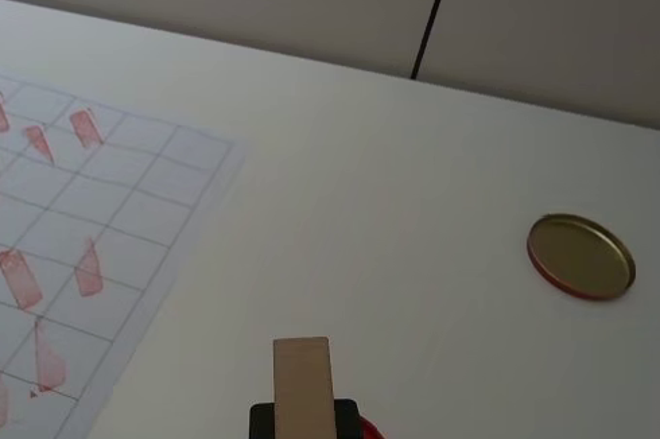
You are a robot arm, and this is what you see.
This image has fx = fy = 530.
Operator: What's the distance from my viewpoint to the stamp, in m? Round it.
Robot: Around 0.16 meters.
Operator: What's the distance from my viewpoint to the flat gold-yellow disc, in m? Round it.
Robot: Around 0.33 meters.
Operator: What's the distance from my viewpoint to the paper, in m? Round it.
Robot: Around 0.28 meters.
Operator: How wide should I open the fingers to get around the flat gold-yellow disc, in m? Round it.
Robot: Just about 0.07 meters.
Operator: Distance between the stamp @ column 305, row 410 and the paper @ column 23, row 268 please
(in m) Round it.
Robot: Roughly 0.20 meters in a straight line.
